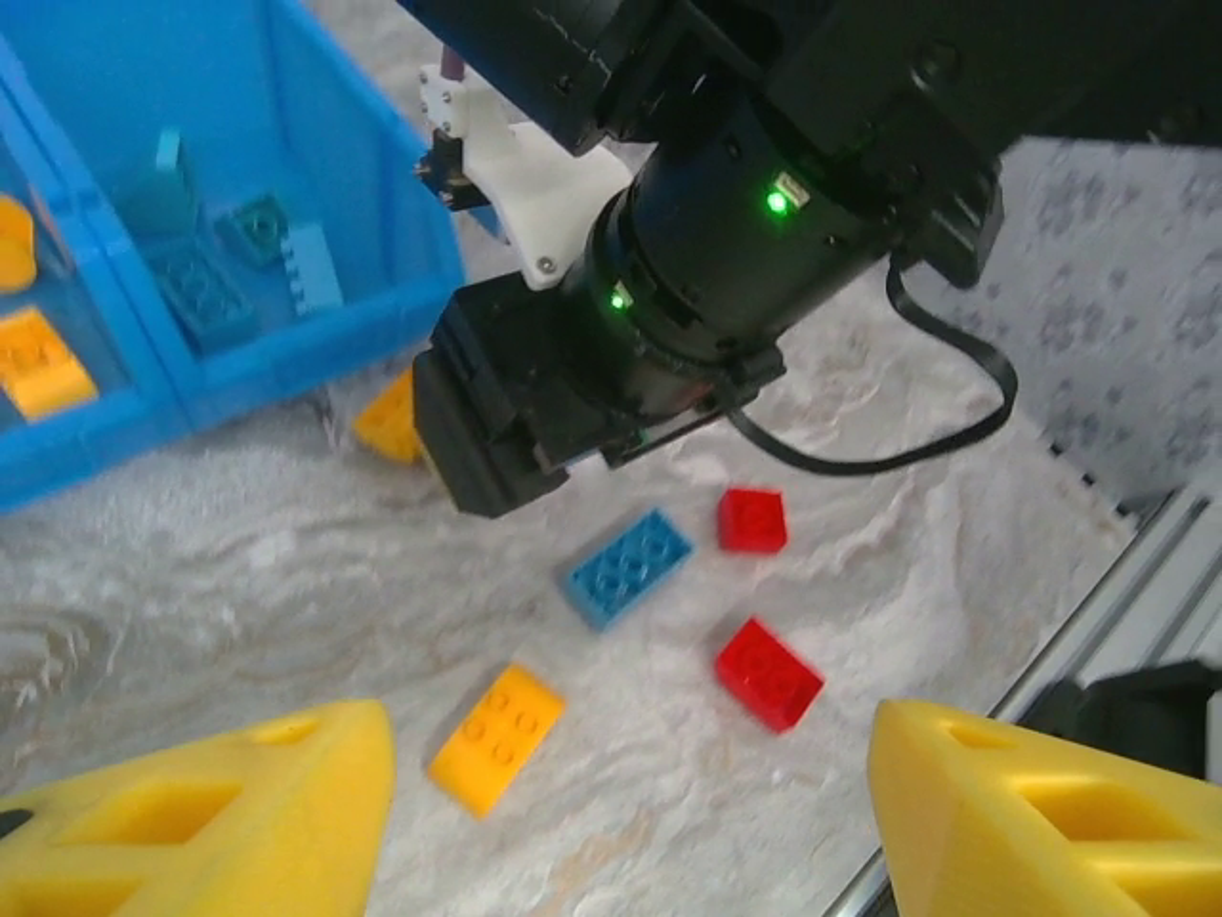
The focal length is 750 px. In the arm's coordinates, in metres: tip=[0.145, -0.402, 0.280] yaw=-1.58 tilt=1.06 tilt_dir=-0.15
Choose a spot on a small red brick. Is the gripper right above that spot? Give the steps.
Small red brick: at (749, 518)
Spot straight below the gripper: (474, 898)
Offset right in the image ≈ 0.125 m
Offset up in the image ≈ 0.180 m
Image right, in the arm's axes = (cos(yaw), sin(yaw)) = (cos(-1.58), sin(-1.58)) = (-0.009, -1.000)
Image up, in the arm's axes = (-sin(yaw), cos(yaw)) = (1.000, -0.009)
Move = offset right * image right + offset up * image up = 0.125 * (-0.009, -1.000) + 0.180 * (1.000, -0.009) = (0.179, -0.127) m
Goal = tip + move = (0.145, -0.402) + (0.179, -0.127) = (0.324, -0.529) m
Distance to move = sqrt(0.179^2 + (-0.127)^2) = 0.219 m
Lined up (within 0.02 m)? 0.219 >= 0.02, so no
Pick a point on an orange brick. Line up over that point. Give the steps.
Orange brick: at (499, 734)
Spot straight below the gripper: (474, 898)
Offset right in the image ≈ 0.002 m
Offset up in the image ≈ 0.061 m
Image right, in the arm's axes = (cos(yaw), sin(yaw)) = (cos(-1.58), sin(-1.58)) = (-0.009, -1.000)
Image up, in the arm's axes = (-sin(yaw), cos(yaw)) = (1.000, -0.009)
Move = offset right * image right + offset up * image up = 0.002 * (-0.009, -1.000) + 0.061 * (1.000, -0.009) = (0.061, -0.003) m
Goal = tip + move = (0.145, -0.402) + (0.061, -0.003) = (0.206, -0.405) m
Distance to move = sqrt(0.061^2 + (-0.003)^2) = 0.061 m
Already lined up (within 0.02 m)? 0.061 >= 0.02, so no
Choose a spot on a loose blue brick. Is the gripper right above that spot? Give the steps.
Loose blue brick: at (629, 566)
Spot straight below the gripper: (474, 898)
Offset right in the image ≈ 0.060 m
Offset up in the image ≈ 0.148 m
Image right, in the arm's axes = (cos(yaw), sin(yaw)) = (cos(-1.58), sin(-1.58)) = (-0.009, -1.000)
Image up, in the arm's axes = (-sin(yaw), cos(yaw)) = (1.000, -0.009)
Move = offset right * image right + offset up * image up = 0.060 * (-0.009, -1.000) + 0.148 * (1.000, -0.009) = (0.147, -0.061) m
Goal = tip + move = (0.145, -0.402) + (0.147, -0.061) = (0.292, -0.463) m
Distance to move = sqrt(0.147^2 + (-0.061)^2) = 0.159 m
Lined up (within 0.02 m)? 0.159 >= 0.02, so no
